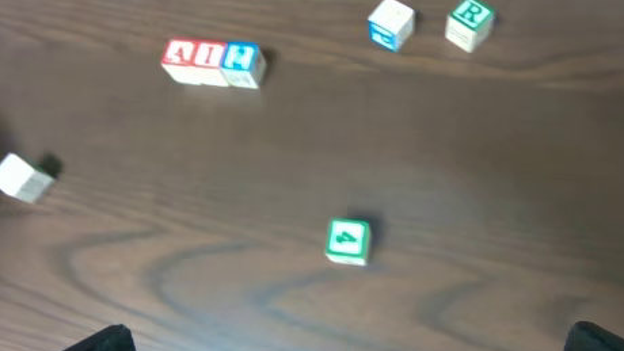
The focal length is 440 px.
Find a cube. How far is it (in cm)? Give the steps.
Pixel: (391, 21)
Endpoints: (380, 43), (402, 4)
Span in pixels = √((402 - 380)² + (43 - 4)²) = 45 px
Real span ≈ 3.9 cm
Distance = focal length × real span / span in pixels = 440 × 3.9 / 45 = 38.1 cm
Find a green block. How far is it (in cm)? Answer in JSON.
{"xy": [472, 14], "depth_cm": 38.7}
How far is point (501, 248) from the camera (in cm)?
35.1
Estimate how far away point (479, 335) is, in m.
0.334
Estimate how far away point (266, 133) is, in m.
0.411
